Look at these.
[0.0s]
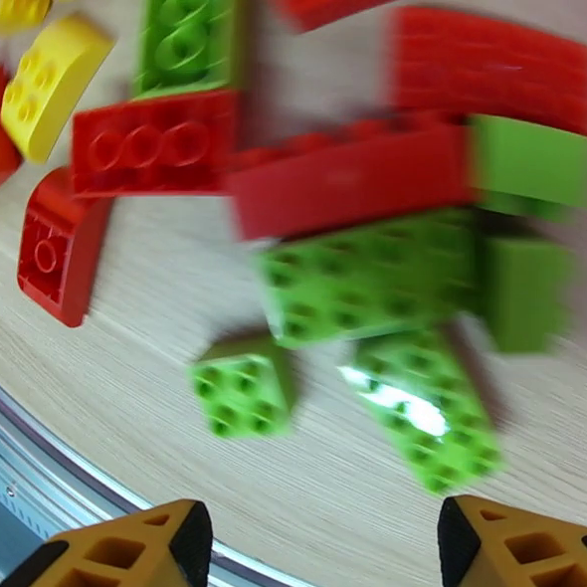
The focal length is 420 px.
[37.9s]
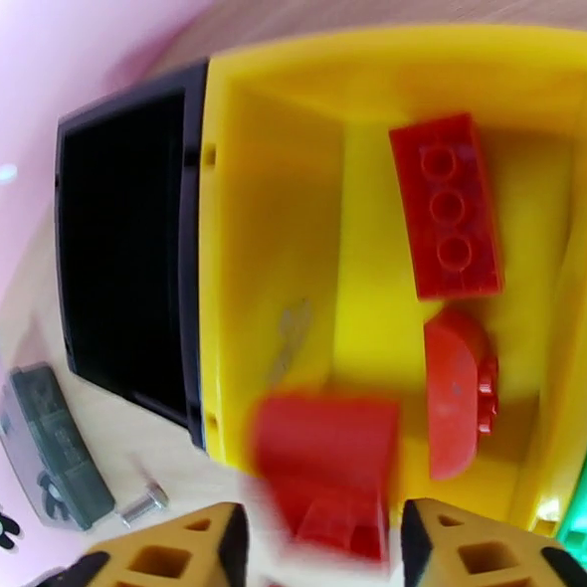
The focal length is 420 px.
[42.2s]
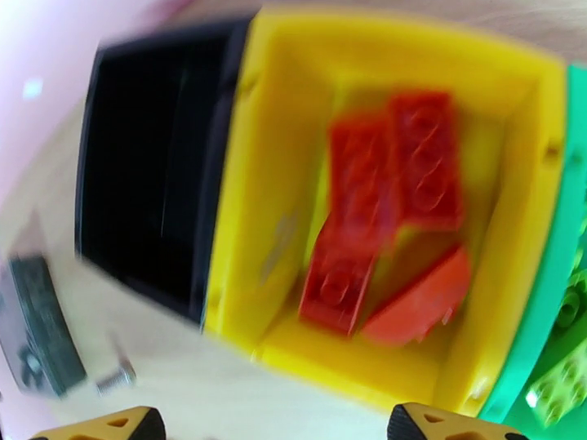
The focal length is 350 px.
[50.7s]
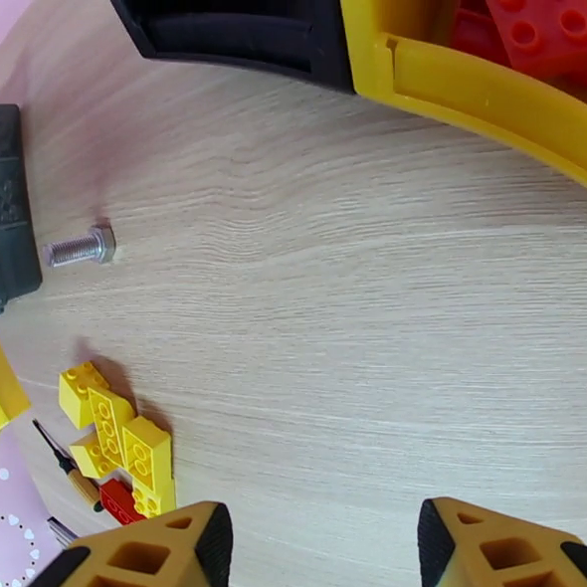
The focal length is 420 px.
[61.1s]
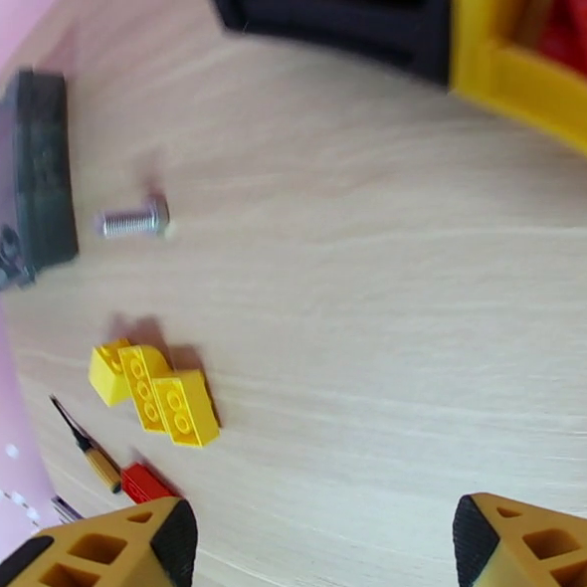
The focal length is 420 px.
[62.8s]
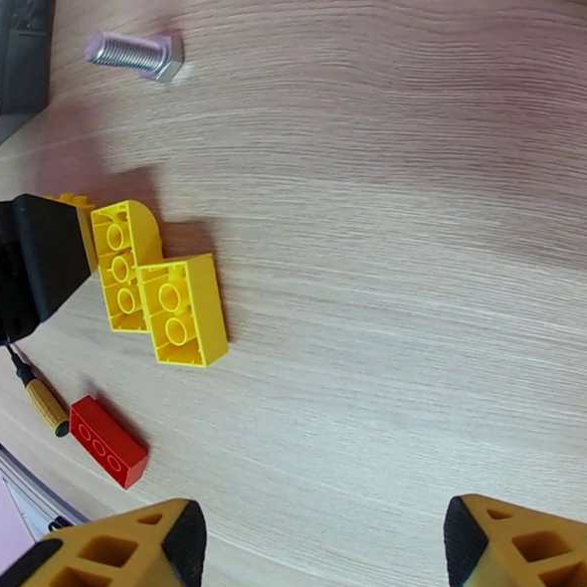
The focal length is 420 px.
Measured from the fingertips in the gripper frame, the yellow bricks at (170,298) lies 3 inches to the left, 0 inches up and 4 inches forward.
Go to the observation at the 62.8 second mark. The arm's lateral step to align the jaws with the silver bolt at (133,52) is 3 inches to the left.
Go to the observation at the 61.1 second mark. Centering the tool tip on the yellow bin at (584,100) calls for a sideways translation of 3 inches to the right.
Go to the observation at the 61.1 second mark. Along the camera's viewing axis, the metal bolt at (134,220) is 9 inches out.
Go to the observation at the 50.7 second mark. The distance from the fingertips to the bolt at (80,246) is 9 inches.
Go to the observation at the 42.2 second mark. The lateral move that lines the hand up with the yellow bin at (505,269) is 3 inches to the right.
